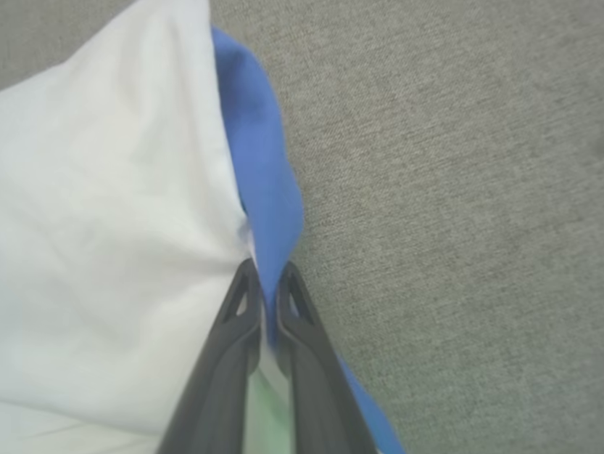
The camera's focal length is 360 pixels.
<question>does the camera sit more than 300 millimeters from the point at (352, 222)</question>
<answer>No</answer>
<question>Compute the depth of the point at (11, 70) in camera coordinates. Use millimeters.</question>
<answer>That's 160 millimeters.</answer>
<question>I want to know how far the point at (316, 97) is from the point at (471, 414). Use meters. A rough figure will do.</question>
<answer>About 0.12 meters.</answer>
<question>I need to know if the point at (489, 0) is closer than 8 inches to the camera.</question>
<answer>Yes</answer>
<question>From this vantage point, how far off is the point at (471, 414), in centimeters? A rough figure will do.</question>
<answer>It's about 11 centimeters away.</answer>
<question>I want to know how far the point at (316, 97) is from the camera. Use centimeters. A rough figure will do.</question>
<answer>About 14 centimeters.</answer>
